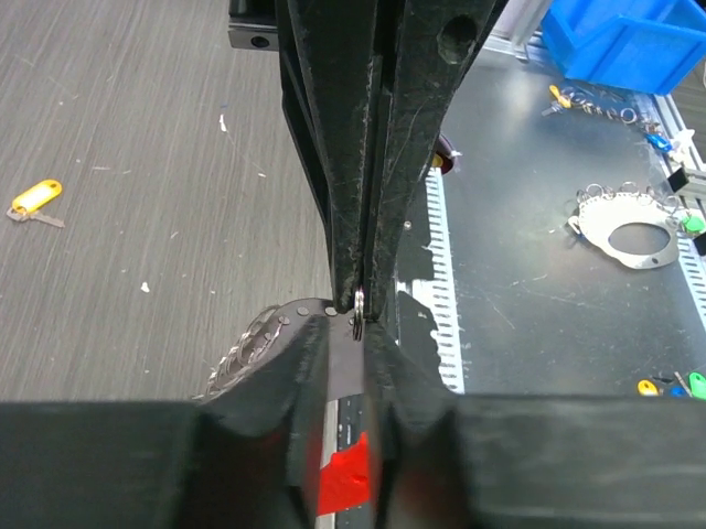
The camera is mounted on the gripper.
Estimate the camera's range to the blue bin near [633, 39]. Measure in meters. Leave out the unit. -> 0.724
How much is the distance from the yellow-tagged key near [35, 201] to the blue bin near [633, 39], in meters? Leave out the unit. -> 0.834
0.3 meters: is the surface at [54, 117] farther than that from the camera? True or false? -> True.
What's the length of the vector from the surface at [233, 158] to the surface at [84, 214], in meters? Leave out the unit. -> 0.170
